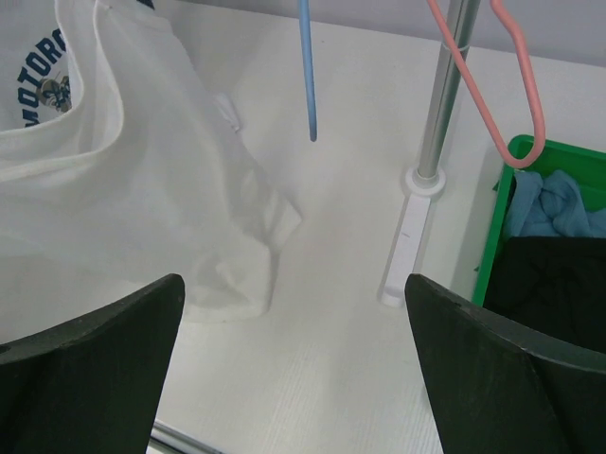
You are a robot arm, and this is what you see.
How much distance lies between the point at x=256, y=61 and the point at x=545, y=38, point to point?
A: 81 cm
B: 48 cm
B

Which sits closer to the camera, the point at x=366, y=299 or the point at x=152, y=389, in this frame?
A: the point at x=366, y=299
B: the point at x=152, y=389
B

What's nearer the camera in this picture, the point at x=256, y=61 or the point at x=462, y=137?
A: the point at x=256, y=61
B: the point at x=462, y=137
B

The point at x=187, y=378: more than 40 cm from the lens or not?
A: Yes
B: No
A

